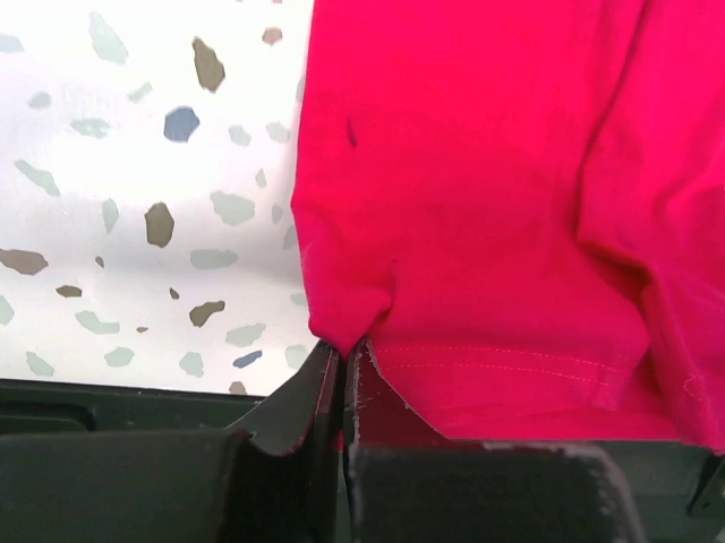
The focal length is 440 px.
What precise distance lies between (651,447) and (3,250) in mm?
398

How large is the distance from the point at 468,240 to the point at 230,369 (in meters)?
0.14

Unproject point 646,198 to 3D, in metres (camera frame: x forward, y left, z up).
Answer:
(0.215, -0.136, 0.038)

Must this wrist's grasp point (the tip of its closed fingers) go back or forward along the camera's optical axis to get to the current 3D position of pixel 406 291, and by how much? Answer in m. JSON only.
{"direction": "forward", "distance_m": 0.053}

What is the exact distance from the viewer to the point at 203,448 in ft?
0.11

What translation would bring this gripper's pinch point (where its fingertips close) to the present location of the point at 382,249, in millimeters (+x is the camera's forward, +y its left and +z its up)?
(50, -14, 36)

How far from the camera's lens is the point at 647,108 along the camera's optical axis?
201 millimetres

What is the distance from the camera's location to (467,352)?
0.20 meters

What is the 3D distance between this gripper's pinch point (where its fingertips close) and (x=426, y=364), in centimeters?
6.5

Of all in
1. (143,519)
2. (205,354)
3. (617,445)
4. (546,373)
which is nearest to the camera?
(143,519)

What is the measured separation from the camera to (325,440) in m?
0.08

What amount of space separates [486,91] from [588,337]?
119 mm

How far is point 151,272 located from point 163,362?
5.0cm

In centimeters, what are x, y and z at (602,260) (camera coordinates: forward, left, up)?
(21.1, -11.2, 0.7)

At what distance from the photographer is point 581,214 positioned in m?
0.21

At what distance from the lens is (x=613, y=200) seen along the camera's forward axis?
0.691ft

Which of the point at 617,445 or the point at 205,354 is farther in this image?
the point at 617,445

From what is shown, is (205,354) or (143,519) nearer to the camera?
(143,519)

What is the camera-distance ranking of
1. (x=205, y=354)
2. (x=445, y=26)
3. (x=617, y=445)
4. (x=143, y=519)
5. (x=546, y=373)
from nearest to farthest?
(x=143, y=519) < (x=445, y=26) < (x=546, y=373) < (x=205, y=354) < (x=617, y=445)

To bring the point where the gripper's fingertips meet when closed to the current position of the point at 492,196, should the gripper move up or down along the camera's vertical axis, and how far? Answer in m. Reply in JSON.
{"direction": "up", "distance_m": 0.061}

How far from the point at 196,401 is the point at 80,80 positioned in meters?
0.16

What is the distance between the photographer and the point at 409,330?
0.662 feet

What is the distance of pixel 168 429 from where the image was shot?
0.779ft

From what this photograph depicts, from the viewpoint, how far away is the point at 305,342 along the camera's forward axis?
9.17 inches

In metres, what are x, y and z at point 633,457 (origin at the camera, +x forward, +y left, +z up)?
(0.309, -0.187, -0.129)

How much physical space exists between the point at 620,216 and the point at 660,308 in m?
0.05
